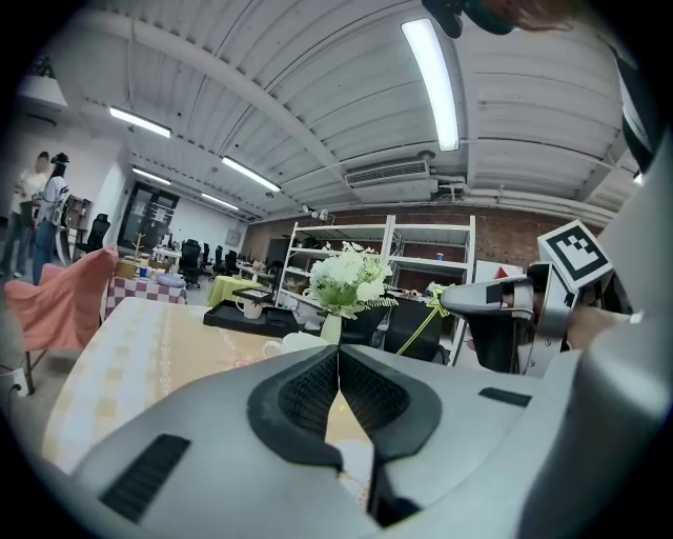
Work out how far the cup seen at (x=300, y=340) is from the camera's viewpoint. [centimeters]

31.2 cm

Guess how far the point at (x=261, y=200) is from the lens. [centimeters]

425.5 cm

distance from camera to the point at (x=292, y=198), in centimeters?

394.0 cm

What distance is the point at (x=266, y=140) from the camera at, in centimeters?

200.7 cm

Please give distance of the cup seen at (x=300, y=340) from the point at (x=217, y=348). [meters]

0.210 m

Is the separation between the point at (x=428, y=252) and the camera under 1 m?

no

